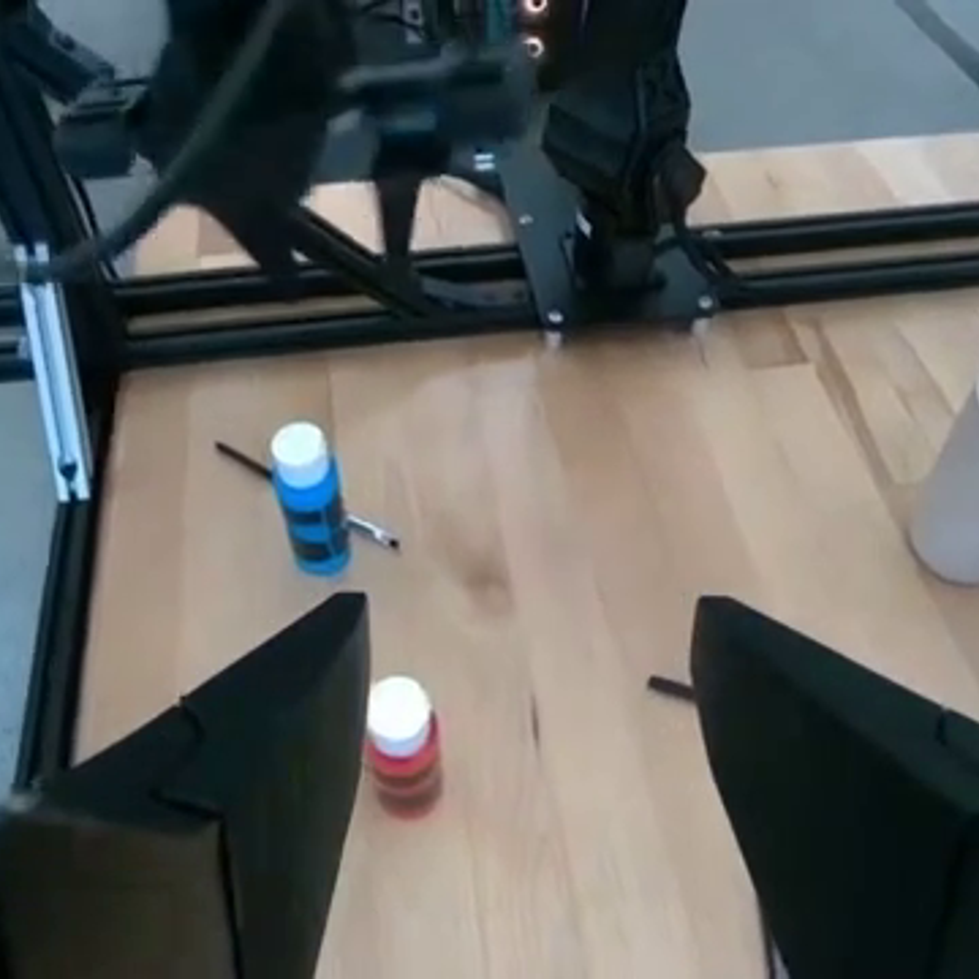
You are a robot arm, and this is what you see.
Only counting the approach direction, the red paint bottle is forward of the fingertip plane by 20.5 cm.
To face the red paint bottle head-on, the arm should shift in its camera frame down.
In the left-right direction, the red paint bottle is displaced from the claw by 3.5 cm to the left.
